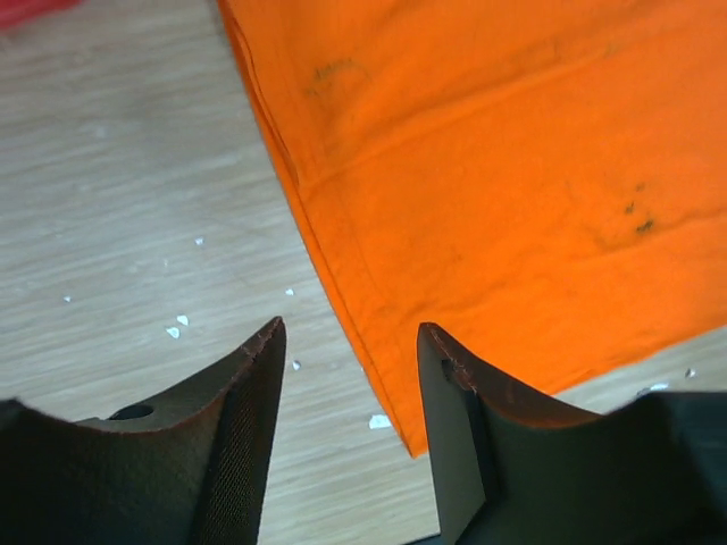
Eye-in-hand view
the spot at pixel <384, 449> z-depth = 13.3 inches
extra camera distance the spot at pixel <652, 119> compared to the spot at pixel <533, 16> = 1.4 inches
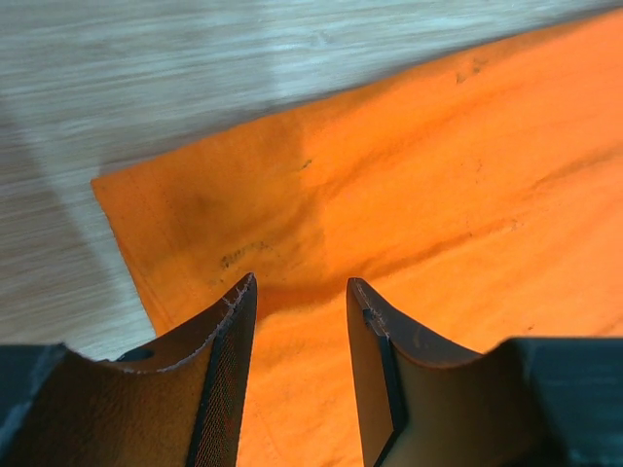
the spot at pixel <405, 321> z-depth = 3.8 inches
extra camera distance the spot at pixel <609, 113> compared to the spot at pixel <413, 325> = 4.8 inches
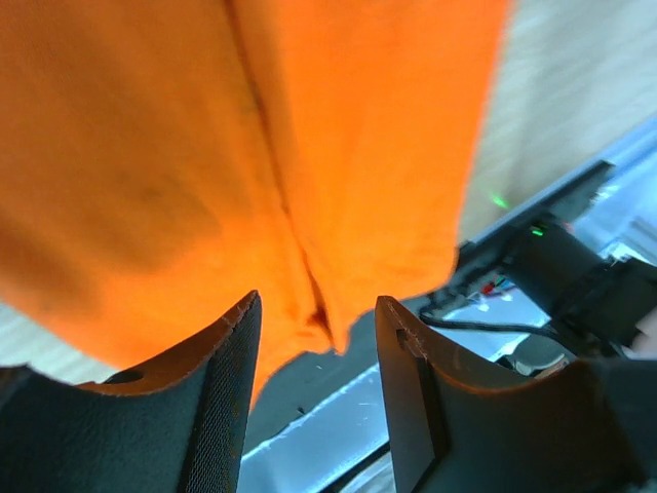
the spot at pixel <372, 223> z-depth = 8.6 inches
extra camera distance the spot at pixel <555, 306> compared to the spot at pixel <125, 361> = 5.4 inches
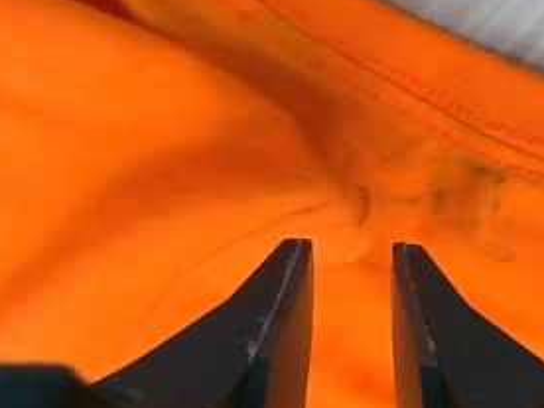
the spot at pixel <513, 401> z-depth = 2.9 inches
